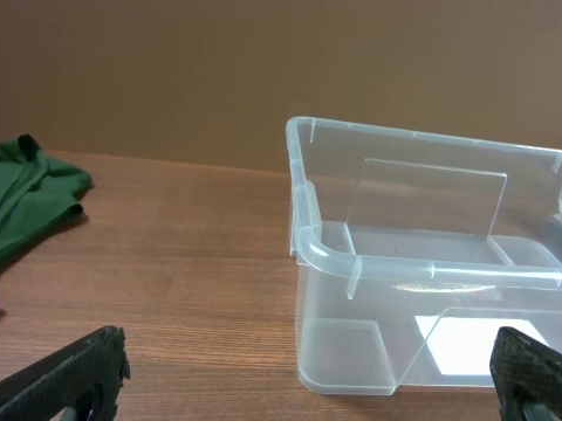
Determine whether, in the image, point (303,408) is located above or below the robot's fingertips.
Below

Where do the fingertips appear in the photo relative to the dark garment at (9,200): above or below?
Below

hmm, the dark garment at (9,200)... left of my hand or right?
Left

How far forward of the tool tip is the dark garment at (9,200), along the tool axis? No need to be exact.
27 centimetres

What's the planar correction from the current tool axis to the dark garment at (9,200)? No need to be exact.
Left 30 centimetres, down 8 centimetres

